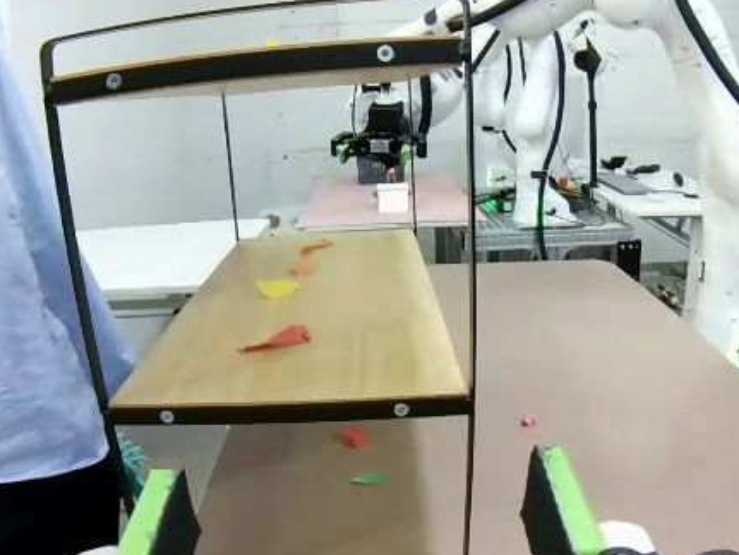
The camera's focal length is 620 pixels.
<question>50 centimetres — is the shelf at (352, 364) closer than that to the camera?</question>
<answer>Yes.</answer>
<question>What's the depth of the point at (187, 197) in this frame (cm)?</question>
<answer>357.6 centimetres.</answer>
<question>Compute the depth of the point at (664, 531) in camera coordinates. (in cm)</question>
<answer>41.7 centimetres.</answer>
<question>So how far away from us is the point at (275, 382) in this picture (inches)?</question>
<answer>13.5 inches.</answer>
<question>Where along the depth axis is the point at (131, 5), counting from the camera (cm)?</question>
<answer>266.8 centimetres.</answer>
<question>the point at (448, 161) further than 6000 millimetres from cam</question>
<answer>No.</answer>
